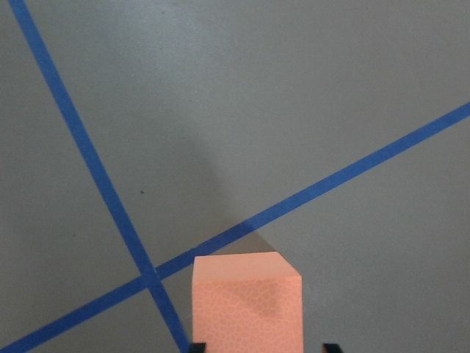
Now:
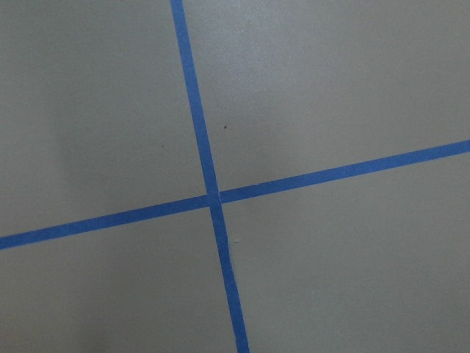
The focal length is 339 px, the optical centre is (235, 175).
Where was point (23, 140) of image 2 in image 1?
out of view
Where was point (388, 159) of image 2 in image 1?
[331, 178]
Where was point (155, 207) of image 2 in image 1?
[85, 306]
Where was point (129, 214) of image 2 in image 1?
[57, 323]
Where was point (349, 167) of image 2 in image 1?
[292, 198]
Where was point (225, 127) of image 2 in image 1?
[142, 192]
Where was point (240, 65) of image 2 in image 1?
[139, 116]
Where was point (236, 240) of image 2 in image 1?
[188, 316]
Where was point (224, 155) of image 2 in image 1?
[149, 225]
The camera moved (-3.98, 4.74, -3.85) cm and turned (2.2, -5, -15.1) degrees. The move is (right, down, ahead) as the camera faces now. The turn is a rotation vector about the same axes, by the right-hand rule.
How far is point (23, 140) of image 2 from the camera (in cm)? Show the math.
In image 1: out of view, so can't triangulate
Estimated depth ≈ 28.5 cm
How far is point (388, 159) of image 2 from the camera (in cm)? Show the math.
In image 1: (331, 178)
Lens distortion: small
Without the rotation = (331, 178) rotated by (-2.2, 5, 15.1) degrees = (358, 221)
Parallax in y = 221 − 159 = 62 px
Pixels from centre = 221 − 175 = 46 px
Depth = (focal length × move down − pixels from centre × move ahead) / parallax = (339 × 4.74 − 46 × (-3.85)) / 62 = (1606.86 − (-177.1)) / 62 = 1783.96 / 62 = 28.8 cm
